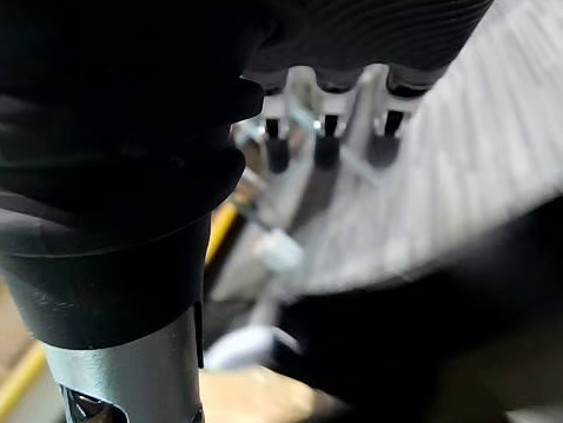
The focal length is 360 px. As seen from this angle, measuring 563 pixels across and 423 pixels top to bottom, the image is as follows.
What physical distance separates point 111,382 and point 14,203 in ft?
0.133

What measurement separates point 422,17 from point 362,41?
0.013 m

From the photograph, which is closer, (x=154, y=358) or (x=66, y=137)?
(x=66, y=137)

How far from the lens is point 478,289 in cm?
8.8

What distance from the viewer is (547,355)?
0.212 ft

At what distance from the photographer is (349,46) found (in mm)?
78

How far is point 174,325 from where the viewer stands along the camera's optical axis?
75 millimetres

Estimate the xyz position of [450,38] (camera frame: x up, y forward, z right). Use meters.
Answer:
(0.038, 0.077, 0.037)

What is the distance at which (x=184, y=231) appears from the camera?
2.51 inches

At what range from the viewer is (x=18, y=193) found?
5.2cm

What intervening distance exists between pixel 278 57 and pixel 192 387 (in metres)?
0.079

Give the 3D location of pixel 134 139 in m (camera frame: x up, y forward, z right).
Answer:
(0.010, 0.050, -0.021)

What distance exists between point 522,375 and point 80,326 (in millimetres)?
80

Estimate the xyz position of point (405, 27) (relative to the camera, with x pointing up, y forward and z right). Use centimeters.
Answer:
(3.8, 7.3, 2.6)

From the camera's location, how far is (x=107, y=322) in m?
0.064

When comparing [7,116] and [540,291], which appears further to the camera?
[540,291]

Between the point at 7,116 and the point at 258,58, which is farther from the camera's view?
the point at 258,58

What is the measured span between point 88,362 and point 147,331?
0.012m

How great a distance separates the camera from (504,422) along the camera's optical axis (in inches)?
2.60

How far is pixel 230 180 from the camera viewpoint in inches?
2.65
